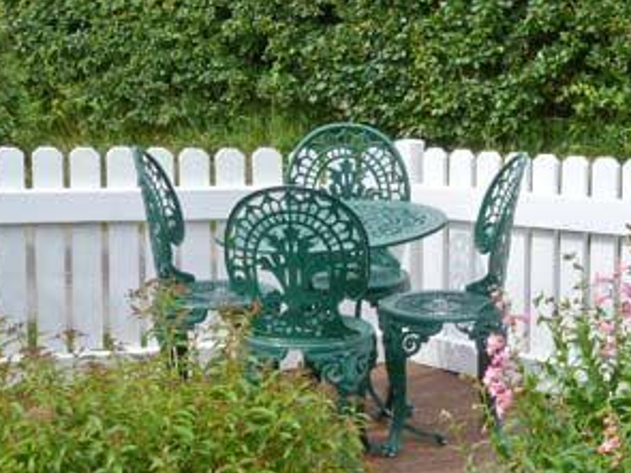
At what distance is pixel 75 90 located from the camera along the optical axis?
11598mm

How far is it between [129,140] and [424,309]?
6.75m

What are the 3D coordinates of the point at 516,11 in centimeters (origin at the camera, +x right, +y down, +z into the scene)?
(135, -151, 913)

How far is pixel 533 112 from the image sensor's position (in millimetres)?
9224

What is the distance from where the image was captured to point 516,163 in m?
5.03

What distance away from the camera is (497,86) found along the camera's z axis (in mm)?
9199

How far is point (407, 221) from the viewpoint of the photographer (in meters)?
5.27

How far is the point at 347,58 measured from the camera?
1003 centimetres

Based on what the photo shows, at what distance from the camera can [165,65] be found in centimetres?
1104

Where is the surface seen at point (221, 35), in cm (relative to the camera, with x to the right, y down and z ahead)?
(-73, -156, 1067)

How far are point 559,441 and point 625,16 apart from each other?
6.08m

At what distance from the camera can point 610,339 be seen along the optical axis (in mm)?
3099

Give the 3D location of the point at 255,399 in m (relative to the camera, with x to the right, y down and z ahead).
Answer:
(-0.12, 0.32, 2.71)

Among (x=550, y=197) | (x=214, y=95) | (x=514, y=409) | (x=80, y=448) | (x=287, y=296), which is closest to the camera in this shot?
(x=80, y=448)

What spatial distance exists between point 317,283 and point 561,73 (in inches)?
191

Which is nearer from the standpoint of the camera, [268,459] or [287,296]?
[268,459]

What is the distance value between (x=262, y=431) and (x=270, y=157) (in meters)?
3.43

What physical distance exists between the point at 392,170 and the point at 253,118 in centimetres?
477

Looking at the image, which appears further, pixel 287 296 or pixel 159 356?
pixel 287 296

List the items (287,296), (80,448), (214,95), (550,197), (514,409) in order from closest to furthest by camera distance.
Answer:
(80,448)
(514,409)
(287,296)
(550,197)
(214,95)

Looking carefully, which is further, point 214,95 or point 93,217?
point 214,95

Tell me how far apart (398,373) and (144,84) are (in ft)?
21.6

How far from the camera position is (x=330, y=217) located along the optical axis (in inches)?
177
